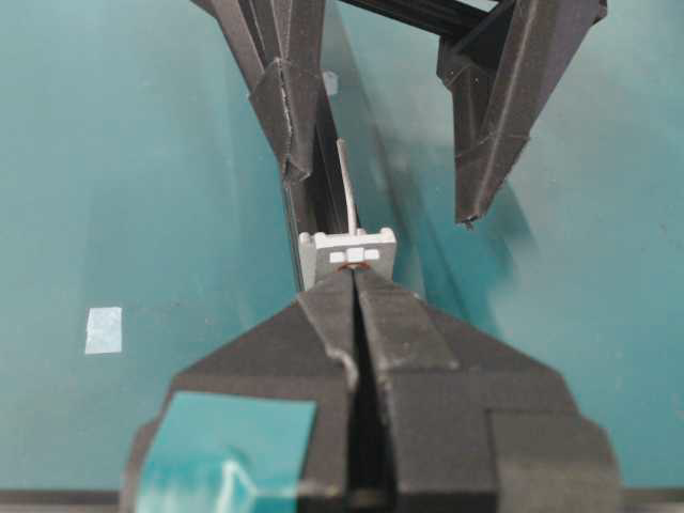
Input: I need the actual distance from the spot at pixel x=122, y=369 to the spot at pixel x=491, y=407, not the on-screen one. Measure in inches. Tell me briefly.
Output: Best guess: 5.8 inches.
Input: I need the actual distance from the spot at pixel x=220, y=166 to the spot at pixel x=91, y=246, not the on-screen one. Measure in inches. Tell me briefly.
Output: Close to 2.4 inches.
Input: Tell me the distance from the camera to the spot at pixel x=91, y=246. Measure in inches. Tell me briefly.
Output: 9.2 inches.
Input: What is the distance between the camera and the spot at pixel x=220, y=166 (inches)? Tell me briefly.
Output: Somewhere near 10.6 inches.
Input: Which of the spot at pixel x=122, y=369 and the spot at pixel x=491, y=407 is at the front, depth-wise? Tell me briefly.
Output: the spot at pixel x=491, y=407
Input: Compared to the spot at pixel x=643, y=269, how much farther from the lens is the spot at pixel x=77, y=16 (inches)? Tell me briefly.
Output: 3.3 inches, approximately.
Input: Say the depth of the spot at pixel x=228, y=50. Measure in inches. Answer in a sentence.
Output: I'd estimate 12.7 inches.
